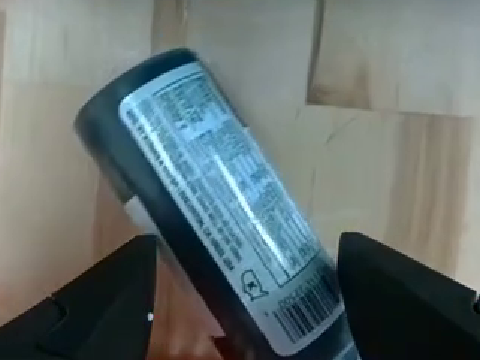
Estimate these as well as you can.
In your own frame, how far and which ways do you need to move to touch the white label @ [214, 217]?
Answer:
0.010 m to the left, 0.015 m up and 0.010 m back in the gripper frame.
